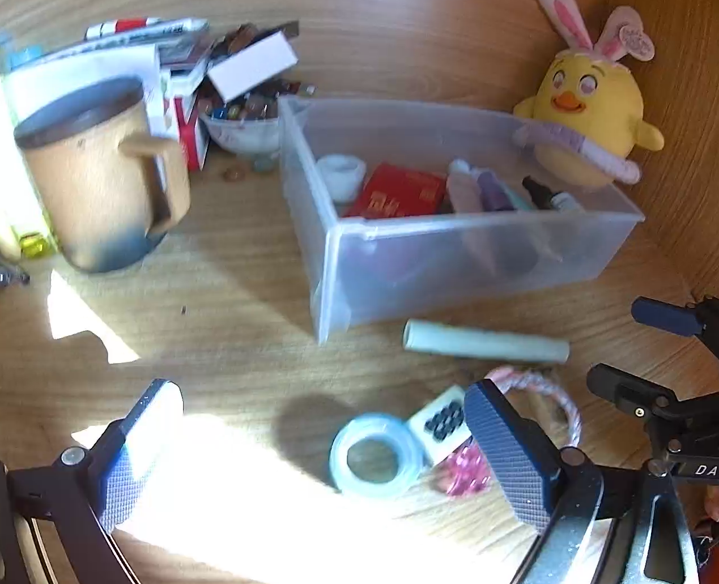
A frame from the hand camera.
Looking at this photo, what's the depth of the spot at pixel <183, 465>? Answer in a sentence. Looking through the camera, the spot at pixel <183, 465> is about 13.0 centimeters away.
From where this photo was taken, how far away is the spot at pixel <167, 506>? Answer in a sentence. The distance between the lens and the spot at pixel <167, 506> is 11.6 centimeters.
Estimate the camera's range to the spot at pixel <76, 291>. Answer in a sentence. The spot at pixel <76, 291> sits 17.9 centimeters from the camera.
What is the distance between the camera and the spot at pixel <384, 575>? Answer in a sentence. The picture puts the spot at pixel <384, 575> at a depth of 11.2 centimeters.
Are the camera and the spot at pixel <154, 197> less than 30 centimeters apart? Yes
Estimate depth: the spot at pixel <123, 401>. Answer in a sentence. The spot at pixel <123, 401> has a depth from the camera of 14.2 centimeters.
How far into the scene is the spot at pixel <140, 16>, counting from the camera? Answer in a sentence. Relative to the camera, the spot at pixel <140, 16> sits at a depth of 20.8 centimeters.
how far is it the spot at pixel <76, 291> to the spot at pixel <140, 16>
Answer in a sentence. In the real scene, the spot at pixel <76, 291> and the spot at pixel <140, 16> are separated by 27.7 centimeters, point to point.
